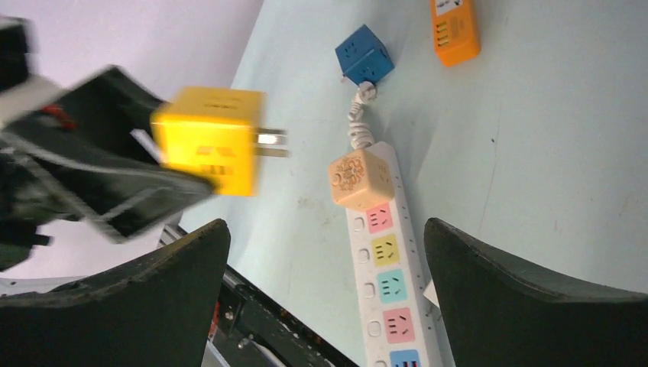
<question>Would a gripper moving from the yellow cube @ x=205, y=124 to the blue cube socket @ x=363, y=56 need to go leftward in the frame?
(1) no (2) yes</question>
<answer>1</answer>
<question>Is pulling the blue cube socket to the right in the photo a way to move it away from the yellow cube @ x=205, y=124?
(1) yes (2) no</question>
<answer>1</answer>
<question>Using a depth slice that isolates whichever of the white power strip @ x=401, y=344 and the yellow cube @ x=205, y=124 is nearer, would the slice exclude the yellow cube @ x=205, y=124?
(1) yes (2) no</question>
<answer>2</answer>
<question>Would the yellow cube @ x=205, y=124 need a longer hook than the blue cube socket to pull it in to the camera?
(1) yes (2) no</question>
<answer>2</answer>
